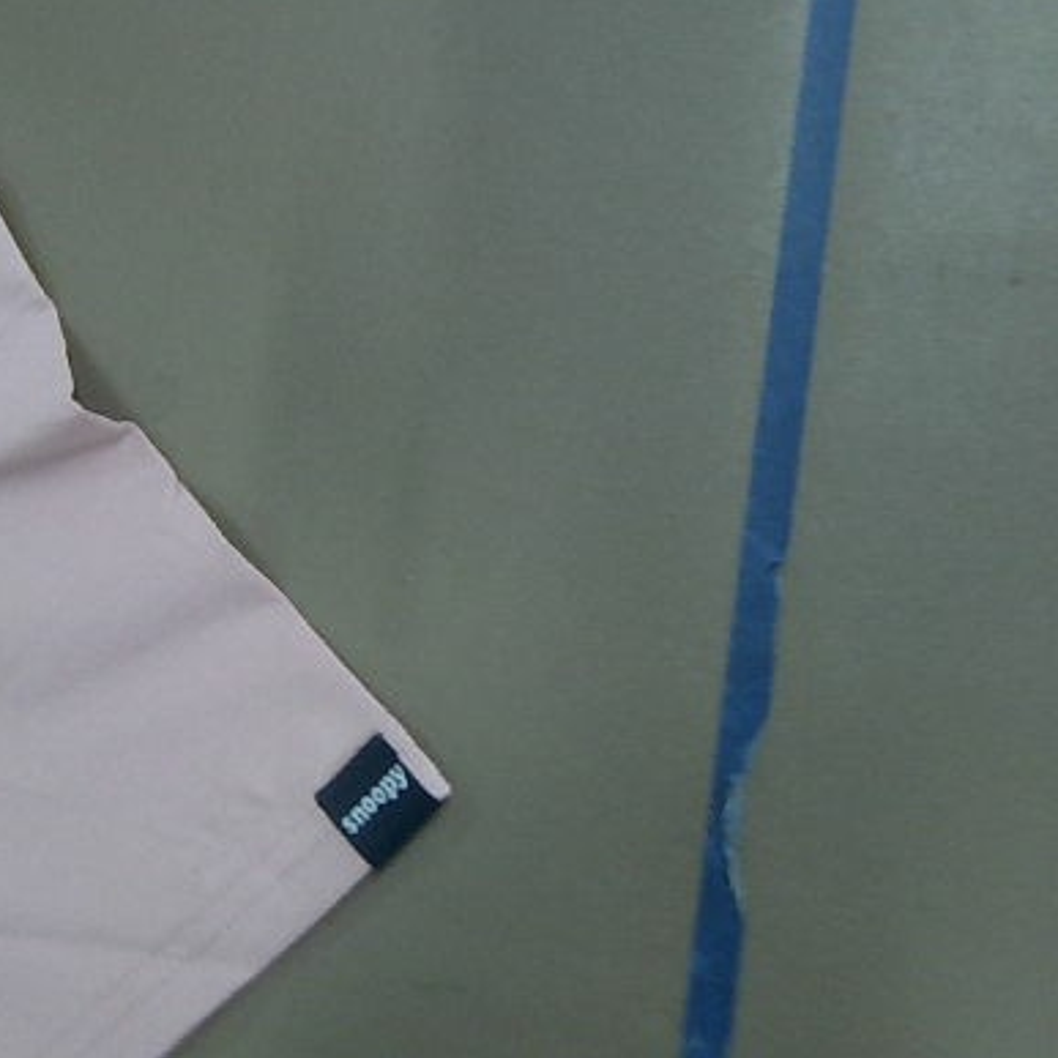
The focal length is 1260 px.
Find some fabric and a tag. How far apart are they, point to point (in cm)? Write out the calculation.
Fabric: pixel (12, 734), depth: about 27.9 cm
Tag: pixel (375, 802), depth: about 26.6 cm
Gap in the image plane: about 8.3 cm
Depth gap = 27.9 - 26.6 = 1.3 cm
Straight-line distance = sqrt(gap in the image plane^2 + depth gap^2) = sqrt(8.3^2 + 1.3^2) = 8.4 cm
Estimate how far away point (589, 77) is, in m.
0.29
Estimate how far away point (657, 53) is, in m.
0.29
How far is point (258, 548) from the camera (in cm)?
28.1
